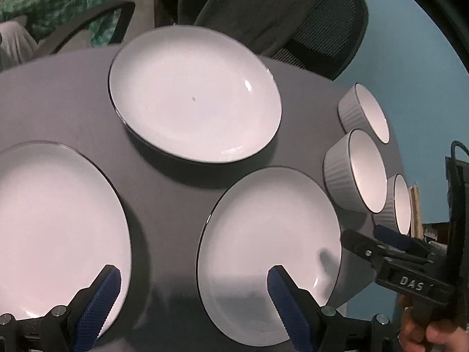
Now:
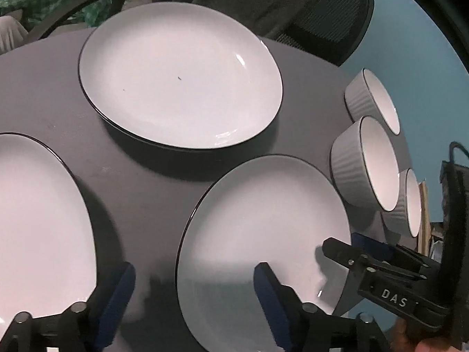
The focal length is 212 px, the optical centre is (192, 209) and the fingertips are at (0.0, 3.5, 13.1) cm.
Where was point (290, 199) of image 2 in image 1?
[289, 205]
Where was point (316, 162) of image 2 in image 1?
[310, 172]
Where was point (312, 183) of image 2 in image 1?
[308, 191]
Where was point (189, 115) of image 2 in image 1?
[202, 131]
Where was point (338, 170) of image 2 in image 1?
[330, 178]
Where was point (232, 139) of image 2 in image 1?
[238, 155]
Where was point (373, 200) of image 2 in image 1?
[361, 204]
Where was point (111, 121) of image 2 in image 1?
[137, 135]
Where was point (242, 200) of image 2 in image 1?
[247, 206]
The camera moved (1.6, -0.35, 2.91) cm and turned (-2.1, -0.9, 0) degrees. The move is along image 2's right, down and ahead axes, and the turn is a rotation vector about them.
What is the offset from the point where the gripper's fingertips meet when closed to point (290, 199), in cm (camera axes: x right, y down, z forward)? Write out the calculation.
Same point in image 1: (289, 205)
Lens distortion: small
Corrected for the turn = (289, 205) rotated by (2.1, 0.9, 0) degrees = (293, 197)
Parallax in x = 293 − 290 = 3 px, too small to triangulate
Estimated depth ≈ 18.0 cm
Right of the camera ≈ 9.0 cm
Down from the camera ≈ -0.9 cm
Offset = (right, down, depth) − fingertips = (9.0, -0.9, 18.0) − (0.0, 3.5, 13.1) = (9.0, -4.4, 4.9) cm
If I closed now, would that point be between the fingertips? no
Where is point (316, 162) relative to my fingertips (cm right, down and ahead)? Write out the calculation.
Same point in image 1: (310, 172)
Lens distortion: too large to triangulate
Estimated depth ≈ 21.4 cm
Right of the camera ≈ 14.4 cm
Down from the camera ≈ -5.5 cm
Offset = (right, down, depth) − fingertips = (14.4, -5.5, 21.4) − (0.0, 3.5, 13.1) = (14.4, -9.0, 8.3) cm
If I closed now, would that point be between the fingertips? no
